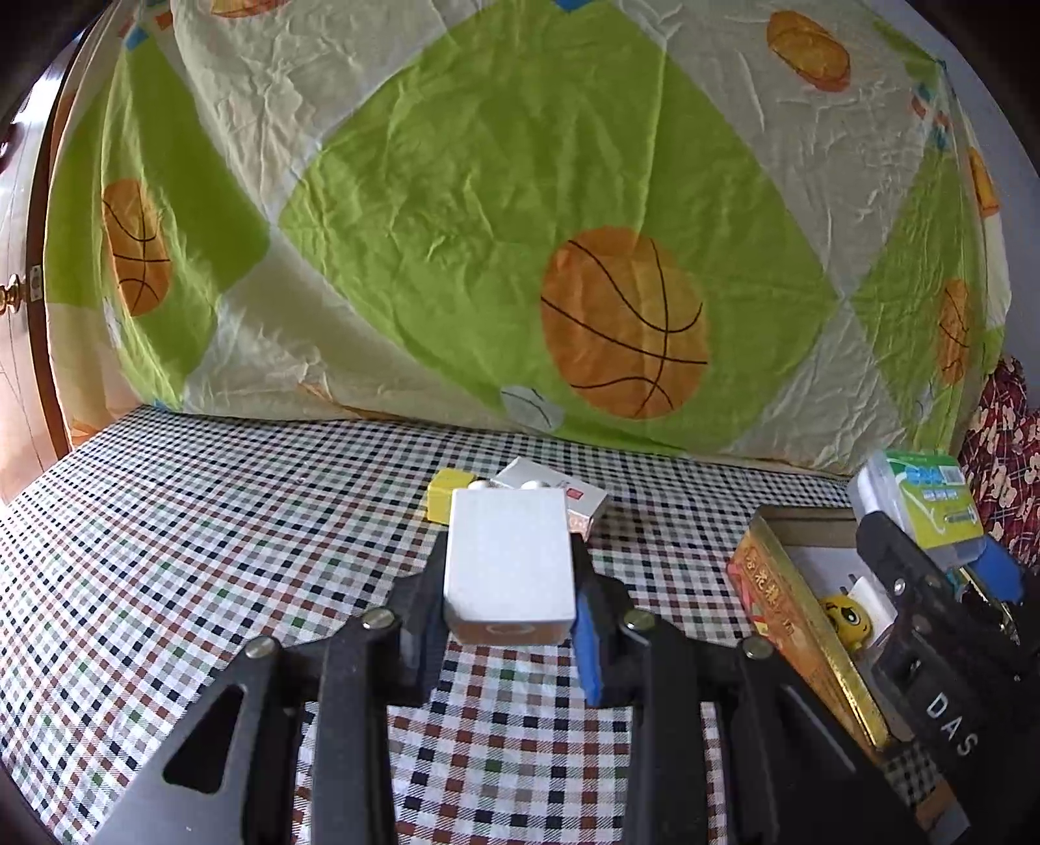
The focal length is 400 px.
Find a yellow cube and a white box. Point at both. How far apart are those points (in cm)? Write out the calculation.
Yellow cube: at (439, 497), depth ≈ 25.7 cm
White box: at (507, 570), depth ≈ 9.3 cm
Difference in the image plane ≈ 4.5 cm
Depth difference = 25.7 − 9.3 = 16.4 cm
Distance = √(difference in the image plane² + depth difference²) = √(4.5² + 16.4²) = 17.0 cm
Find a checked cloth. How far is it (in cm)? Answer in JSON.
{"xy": [179, 538], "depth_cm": 20.1}
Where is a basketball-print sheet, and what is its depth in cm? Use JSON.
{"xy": [716, 227], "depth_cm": 26.1}
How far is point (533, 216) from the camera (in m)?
0.264
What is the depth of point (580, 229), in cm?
26.8
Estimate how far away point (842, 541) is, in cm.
25.4
